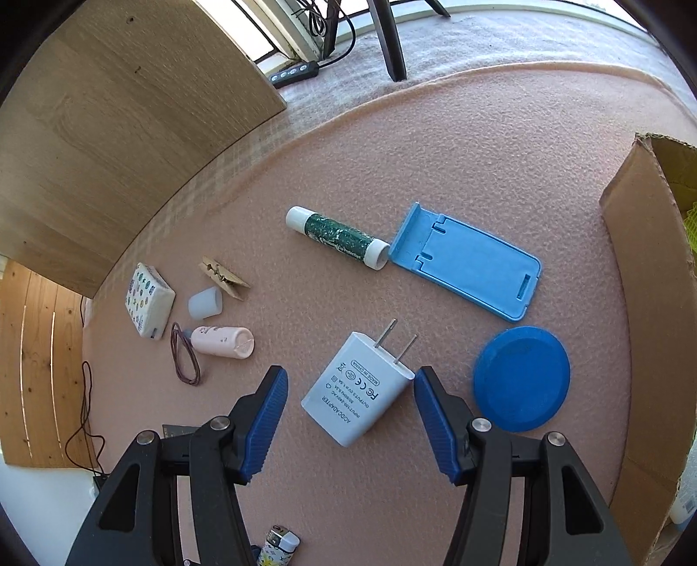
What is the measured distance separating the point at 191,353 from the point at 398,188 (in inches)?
7.58

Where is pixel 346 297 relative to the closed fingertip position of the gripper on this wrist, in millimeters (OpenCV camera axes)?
(-3, -38, 22)

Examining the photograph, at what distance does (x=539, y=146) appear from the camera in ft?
0.386

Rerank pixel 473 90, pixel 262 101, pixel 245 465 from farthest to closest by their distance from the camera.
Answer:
pixel 262 101
pixel 473 90
pixel 245 465

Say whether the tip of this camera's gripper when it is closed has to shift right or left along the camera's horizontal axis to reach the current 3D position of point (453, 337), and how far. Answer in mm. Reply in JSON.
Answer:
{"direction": "right", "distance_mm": 49}

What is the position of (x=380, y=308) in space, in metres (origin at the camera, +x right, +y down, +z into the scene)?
(0.016, 0.004, 0.141)

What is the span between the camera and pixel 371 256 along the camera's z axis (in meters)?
0.133

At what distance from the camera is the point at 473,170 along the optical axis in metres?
0.133

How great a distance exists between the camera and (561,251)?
0.353ft

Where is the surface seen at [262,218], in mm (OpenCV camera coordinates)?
(-66, -63, 190)

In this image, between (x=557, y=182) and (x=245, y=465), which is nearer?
(x=245, y=465)

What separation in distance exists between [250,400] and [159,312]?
0.182 m

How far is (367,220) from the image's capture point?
153mm

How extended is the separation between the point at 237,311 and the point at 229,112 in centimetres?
20.1

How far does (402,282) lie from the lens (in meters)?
0.139

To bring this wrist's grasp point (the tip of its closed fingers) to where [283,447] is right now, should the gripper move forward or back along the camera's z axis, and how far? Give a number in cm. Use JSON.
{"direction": "forward", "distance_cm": 2.1}

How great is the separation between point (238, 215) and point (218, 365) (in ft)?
0.401

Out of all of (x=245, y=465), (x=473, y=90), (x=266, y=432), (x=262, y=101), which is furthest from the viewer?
(x=262, y=101)

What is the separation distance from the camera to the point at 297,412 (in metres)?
0.150

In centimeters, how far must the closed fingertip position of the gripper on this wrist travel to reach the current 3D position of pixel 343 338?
2.5

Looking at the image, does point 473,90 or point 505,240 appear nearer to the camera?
point 505,240

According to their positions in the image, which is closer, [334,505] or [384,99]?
[334,505]

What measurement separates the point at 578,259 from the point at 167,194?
0.402 metres

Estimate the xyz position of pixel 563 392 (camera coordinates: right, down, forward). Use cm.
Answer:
(9.6, 4.1, 8.6)

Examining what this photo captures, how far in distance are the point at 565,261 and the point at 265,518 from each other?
0.258 meters

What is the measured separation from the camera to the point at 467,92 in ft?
0.466

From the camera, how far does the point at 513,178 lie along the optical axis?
12.3 centimetres
